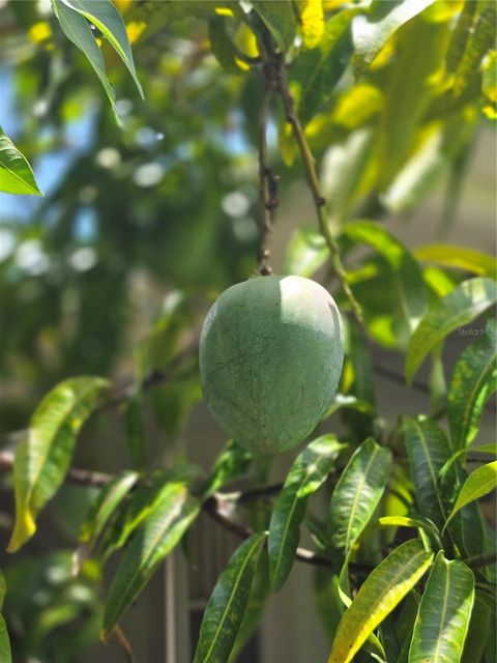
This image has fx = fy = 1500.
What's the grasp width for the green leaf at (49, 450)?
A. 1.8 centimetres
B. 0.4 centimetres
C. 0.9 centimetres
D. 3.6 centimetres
D
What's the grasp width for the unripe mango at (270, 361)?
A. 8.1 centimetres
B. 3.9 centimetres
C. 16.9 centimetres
A
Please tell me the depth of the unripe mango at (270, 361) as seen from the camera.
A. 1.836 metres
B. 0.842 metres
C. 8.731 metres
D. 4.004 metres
B
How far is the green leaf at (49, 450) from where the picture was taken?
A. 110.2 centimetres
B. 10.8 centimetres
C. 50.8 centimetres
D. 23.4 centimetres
A
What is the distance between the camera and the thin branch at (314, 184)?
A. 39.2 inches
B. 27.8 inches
A
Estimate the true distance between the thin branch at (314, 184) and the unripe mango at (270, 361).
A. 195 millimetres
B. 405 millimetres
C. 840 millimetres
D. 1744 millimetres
A
